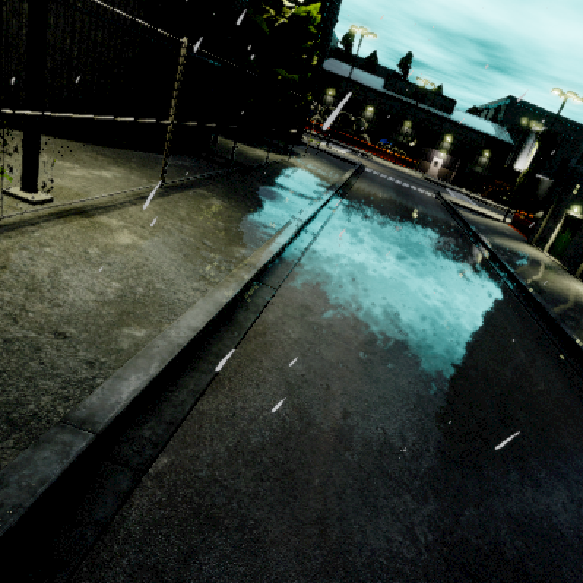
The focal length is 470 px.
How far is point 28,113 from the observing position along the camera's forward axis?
7.08 meters

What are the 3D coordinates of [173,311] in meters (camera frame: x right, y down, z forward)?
(-1.69, 0.33, 6.96)

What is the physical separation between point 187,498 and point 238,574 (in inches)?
30.3

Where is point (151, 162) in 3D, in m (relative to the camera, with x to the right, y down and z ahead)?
(-3.90, -3.53, 14.30)

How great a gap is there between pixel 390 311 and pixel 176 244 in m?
4.36

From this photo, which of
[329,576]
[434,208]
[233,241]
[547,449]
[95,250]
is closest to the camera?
[329,576]

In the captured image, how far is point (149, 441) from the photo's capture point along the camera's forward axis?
4.00m

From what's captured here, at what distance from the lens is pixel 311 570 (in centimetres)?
329

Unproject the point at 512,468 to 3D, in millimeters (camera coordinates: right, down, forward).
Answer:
(2768, 2200, 5399)

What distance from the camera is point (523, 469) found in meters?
5.45

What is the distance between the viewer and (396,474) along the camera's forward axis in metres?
4.65

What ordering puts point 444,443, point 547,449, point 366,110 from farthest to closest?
point 366,110
point 547,449
point 444,443

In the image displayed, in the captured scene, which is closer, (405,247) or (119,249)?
(119,249)

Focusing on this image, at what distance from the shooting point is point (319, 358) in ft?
21.5

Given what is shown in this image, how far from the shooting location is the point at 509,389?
25.1ft

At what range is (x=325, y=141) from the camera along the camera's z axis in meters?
59.5

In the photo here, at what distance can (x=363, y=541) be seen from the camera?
3684mm

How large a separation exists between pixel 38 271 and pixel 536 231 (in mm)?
31207

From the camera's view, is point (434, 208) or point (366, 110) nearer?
point (434, 208)

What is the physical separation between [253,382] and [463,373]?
4.06m

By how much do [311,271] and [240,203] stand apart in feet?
14.6

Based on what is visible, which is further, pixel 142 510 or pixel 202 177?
pixel 202 177

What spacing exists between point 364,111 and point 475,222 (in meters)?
42.8
